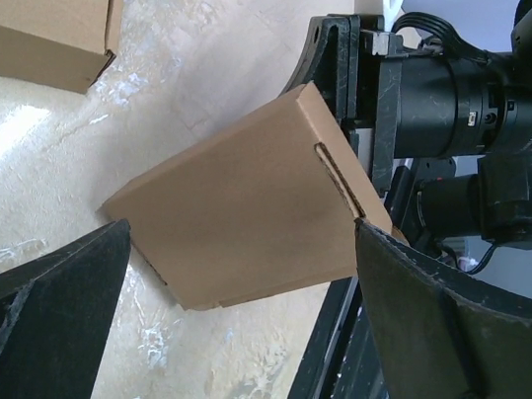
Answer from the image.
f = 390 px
Q: What's the remaining forward stroke to the box near (243, 218)? Reply in plain English.
A: Projected onto the approach axis, the distance from the fingertips to the box near (243, 218) comes to 2.3 centimeters.
